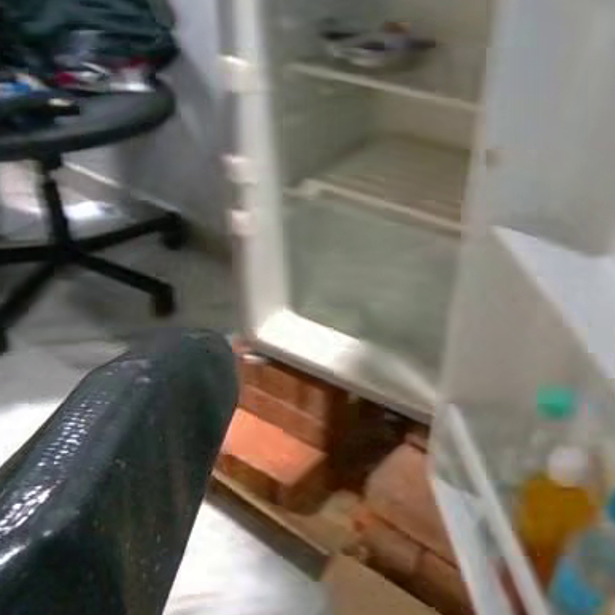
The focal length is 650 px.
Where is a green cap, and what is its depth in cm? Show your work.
Location: (555, 399)
Edges: (536, 402), (576, 402)
Apparent span = 576 − 536 = 40 px
Actual span ≈ 3.5 cm
Distance from the camera = focal length × actual span / apparent span = 650 × 3.5 / 40 = 56.9 cm
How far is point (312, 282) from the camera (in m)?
0.98
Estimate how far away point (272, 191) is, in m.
0.89
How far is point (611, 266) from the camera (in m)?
0.49
